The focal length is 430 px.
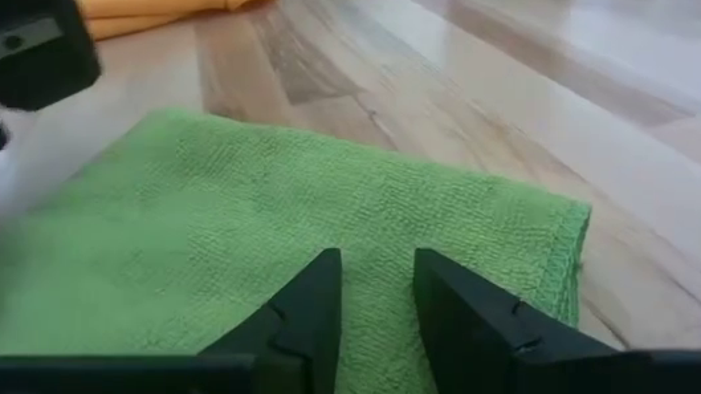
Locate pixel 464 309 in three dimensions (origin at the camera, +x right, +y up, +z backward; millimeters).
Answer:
(20, -19, -75)

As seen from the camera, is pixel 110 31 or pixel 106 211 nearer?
pixel 106 211

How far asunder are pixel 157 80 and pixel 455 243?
0.216 metres

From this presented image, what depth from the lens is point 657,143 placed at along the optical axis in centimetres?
17.1

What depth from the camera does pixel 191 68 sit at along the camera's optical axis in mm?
267

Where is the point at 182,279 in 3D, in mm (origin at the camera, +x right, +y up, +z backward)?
(-48, -23, -121)

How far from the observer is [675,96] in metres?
0.201

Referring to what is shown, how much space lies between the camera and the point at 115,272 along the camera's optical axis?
0.125 meters

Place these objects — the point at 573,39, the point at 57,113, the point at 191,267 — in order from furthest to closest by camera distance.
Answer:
1. the point at 573,39
2. the point at 57,113
3. the point at 191,267

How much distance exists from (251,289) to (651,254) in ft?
0.381

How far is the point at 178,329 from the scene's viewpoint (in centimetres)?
10.9

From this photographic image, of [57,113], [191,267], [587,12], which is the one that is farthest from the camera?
[587,12]

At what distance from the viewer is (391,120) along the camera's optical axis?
0.651ft

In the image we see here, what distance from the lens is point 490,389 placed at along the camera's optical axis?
0.066 m

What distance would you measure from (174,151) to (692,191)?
18.5cm

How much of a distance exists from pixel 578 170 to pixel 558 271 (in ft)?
0.225

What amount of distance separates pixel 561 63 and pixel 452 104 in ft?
0.256

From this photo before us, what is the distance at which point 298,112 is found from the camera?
0.693 ft

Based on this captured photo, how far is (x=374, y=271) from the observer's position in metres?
0.119

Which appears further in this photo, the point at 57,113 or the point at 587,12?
the point at 587,12

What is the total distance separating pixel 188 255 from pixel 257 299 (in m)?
0.029

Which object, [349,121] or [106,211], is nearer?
[106,211]

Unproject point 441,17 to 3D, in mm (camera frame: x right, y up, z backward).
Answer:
(66, 131, -311)
